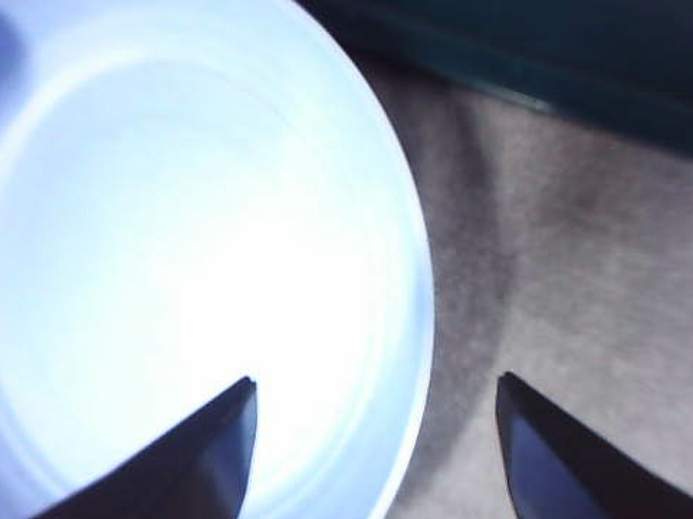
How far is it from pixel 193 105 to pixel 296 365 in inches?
3.47

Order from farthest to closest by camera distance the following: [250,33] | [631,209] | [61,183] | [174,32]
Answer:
[61,183] → [174,32] → [250,33] → [631,209]

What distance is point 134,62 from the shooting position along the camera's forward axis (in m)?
0.216

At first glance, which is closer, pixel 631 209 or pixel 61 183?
pixel 631 209

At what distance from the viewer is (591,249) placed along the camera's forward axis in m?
0.161

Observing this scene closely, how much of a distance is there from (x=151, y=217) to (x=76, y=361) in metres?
0.058

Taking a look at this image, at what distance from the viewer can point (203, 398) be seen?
0.208m

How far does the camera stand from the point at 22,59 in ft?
0.720

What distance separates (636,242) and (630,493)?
9.3 centimetres

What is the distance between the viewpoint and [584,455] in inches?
3.46

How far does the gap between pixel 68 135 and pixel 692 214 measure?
0.646 feet

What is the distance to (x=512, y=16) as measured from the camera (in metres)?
0.165

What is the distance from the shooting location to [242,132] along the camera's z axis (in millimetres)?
200

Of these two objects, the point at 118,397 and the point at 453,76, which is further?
the point at 118,397

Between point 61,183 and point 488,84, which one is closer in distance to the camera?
point 488,84

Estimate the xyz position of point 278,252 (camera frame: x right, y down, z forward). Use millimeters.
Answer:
(-21, -2, 196)

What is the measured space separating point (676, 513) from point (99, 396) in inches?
7.67

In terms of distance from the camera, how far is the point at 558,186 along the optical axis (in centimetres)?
16.4

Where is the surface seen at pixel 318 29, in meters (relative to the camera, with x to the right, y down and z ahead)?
(-0.007, -0.060, 0.168)

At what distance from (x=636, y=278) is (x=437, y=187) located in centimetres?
5.6

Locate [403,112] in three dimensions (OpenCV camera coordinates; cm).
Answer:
(1.6, -4.1, 18.1)

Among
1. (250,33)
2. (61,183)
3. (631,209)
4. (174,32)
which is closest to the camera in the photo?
(631,209)

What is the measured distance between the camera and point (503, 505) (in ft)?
0.563
